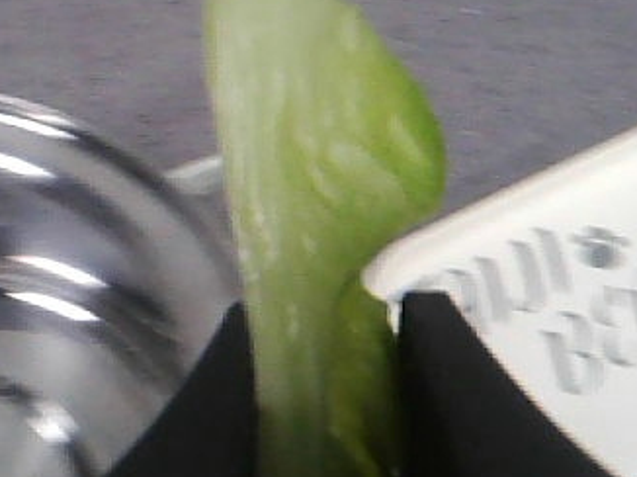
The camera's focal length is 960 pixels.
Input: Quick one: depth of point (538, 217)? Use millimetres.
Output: 415
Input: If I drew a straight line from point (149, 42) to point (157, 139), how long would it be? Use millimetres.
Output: 58
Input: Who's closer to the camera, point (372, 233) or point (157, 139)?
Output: point (372, 233)
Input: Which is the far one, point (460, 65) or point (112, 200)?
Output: point (460, 65)
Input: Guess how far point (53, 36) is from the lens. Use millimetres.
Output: 462
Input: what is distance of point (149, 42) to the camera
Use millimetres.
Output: 461
